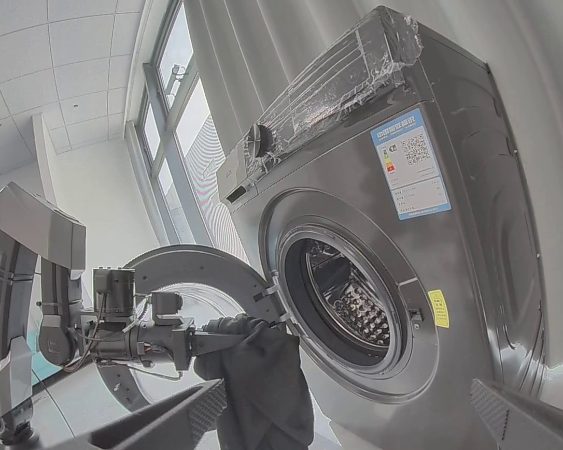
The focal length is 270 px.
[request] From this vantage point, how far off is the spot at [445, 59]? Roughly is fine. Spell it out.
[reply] Twenty-eight centimetres.
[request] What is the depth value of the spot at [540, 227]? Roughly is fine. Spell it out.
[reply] Forty-one centimetres.
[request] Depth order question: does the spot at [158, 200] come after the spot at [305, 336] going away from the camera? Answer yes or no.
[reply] Yes.
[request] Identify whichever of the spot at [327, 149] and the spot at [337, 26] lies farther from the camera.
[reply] The spot at [337, 26].
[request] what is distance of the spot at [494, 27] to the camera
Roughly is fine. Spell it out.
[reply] Thirty-nine centimetres.
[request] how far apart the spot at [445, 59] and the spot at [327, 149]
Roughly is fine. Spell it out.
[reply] Twenty centimetres.
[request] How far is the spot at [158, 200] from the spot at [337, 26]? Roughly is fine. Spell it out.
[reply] Three hundred sixty-seven centimetres.
